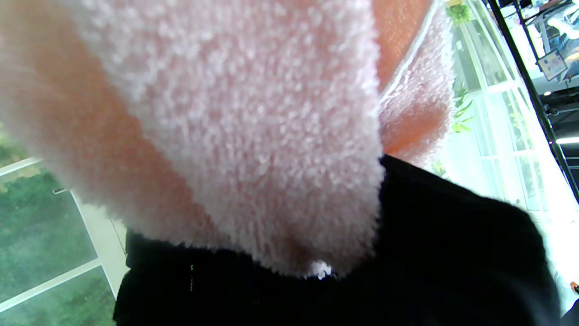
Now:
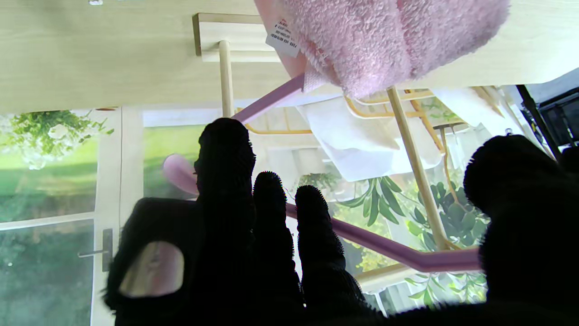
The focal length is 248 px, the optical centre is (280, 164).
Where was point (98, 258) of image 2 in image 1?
[75, 190]
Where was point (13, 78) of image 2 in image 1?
out of view
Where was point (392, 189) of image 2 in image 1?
hidden
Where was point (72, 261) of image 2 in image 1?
[50, 199]
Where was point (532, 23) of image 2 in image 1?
out of view
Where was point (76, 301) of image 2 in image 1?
[71, 230]
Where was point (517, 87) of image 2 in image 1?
out of view
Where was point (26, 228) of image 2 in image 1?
out of view
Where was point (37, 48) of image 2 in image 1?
out of view
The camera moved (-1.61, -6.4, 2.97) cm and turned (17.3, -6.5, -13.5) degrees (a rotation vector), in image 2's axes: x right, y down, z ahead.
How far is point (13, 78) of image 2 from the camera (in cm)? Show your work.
In image 1: out of view, so can't triangulate
Estimated depth ≈ 37.9 cm
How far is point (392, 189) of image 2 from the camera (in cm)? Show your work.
In image 1: hidden, so can't triangulate
Estimated depth ≈ 61.4 cm
